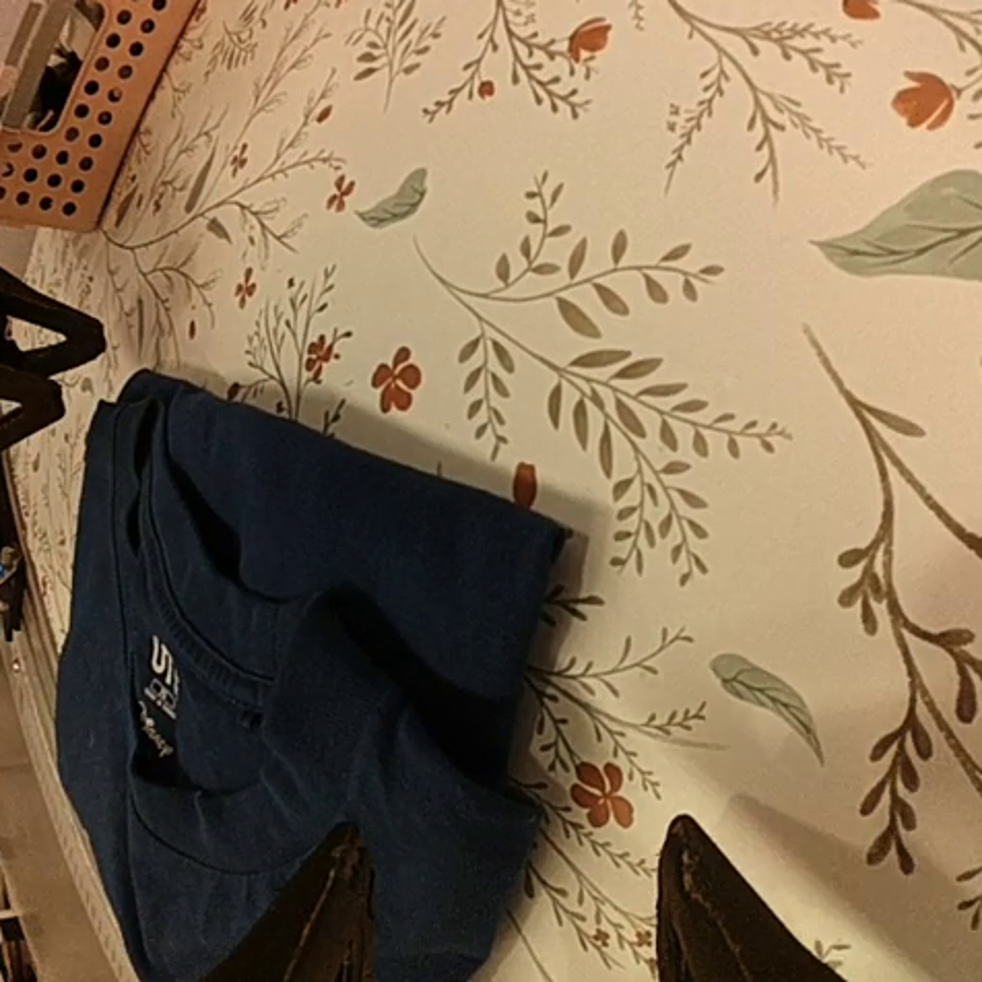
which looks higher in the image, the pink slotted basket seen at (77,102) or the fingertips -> In the image, the pink slotted basket seen at (77,102) appears higher than the fingertips.
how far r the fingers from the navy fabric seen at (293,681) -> Close to 6.3 centimeters.
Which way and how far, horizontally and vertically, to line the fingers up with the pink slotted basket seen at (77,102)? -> I'd say 23.8 centimeters left and 15.6 centimeters up.
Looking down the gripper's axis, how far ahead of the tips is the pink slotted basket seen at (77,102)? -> 30.5 centimeters.
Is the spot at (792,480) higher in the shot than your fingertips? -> Yes.
